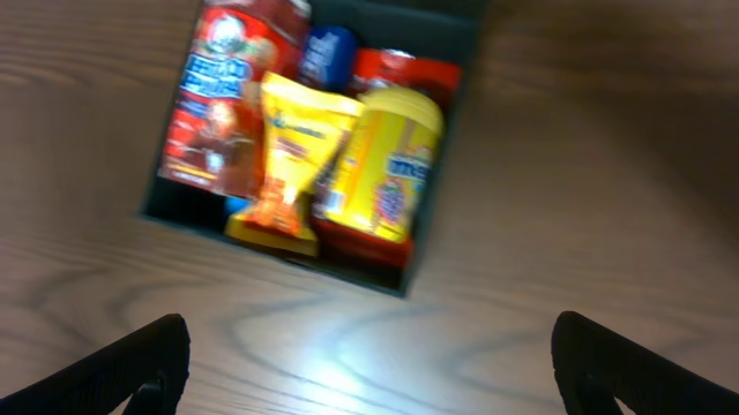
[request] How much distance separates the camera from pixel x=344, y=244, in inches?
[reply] It's 11.9 inches away.
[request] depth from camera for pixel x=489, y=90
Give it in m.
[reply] I'd estimate 0.313 meters.
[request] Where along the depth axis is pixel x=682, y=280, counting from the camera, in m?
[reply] Estimated at 0.278 meters.
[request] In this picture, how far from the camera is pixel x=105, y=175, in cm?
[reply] It's roughly 36.5 centimeters from the lens.
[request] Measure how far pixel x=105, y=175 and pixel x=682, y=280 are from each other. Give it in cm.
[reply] ~50.8 centimeters
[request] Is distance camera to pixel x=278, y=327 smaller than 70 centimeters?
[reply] yes
